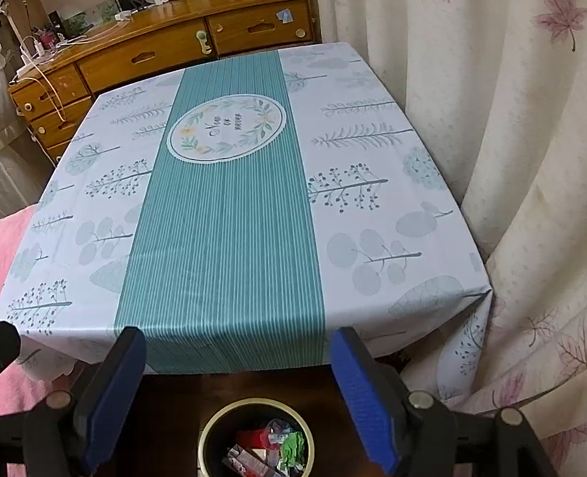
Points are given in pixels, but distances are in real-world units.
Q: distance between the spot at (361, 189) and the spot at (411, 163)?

Close to 9.1 centimetres.

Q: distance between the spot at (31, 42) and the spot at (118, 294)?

Close to 136.7 centimetres.

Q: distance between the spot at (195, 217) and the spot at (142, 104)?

Close to 39.7 centimetres.

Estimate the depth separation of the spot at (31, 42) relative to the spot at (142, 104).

The gap is 27.7 centimetres.

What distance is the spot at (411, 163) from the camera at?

44.2 centimetres from the camera.

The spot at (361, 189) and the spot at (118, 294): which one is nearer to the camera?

The spot at (118, 294) is nearer the lens.

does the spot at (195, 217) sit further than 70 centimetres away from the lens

No

